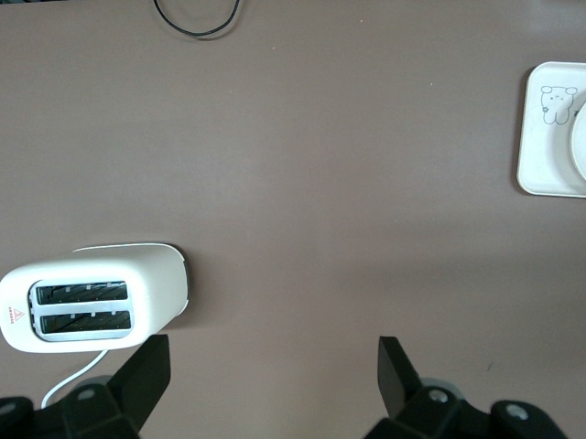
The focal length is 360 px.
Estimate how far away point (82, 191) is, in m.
0.629
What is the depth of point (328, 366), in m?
0.641
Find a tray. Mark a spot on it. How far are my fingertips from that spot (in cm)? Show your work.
Where the fingertips would meet: at (273, 357), depth ≈ 16.4 cm
Tray: at (548, 138), depth ≈ 60.1 cm
Forward = object depth − fingertip depth = 60.1 − 16.4 = 43.7 cm
Right of the fingertips ≈ 44.3 cm
Down from the fingertips ≈ -20.7 cm
Distance = √(forward² + right² + down²) = √(43.7² + 44.3² + (-20.7)²) = 65.6 cm
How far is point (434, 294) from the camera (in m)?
0.628
